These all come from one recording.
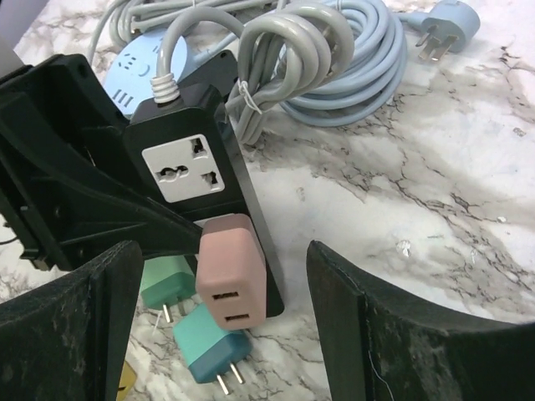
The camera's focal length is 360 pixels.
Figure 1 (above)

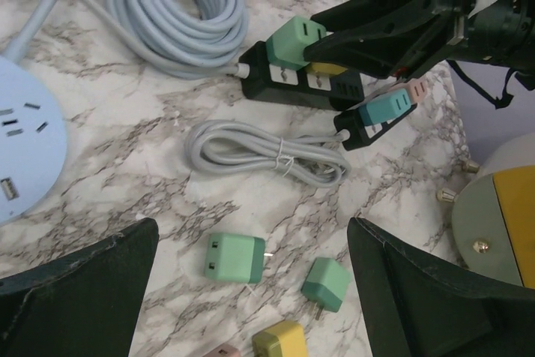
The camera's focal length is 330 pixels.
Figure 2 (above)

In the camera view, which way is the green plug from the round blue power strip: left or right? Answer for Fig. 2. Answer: right
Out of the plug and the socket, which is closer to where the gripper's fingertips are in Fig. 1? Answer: socket
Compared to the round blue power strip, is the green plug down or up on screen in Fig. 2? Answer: down
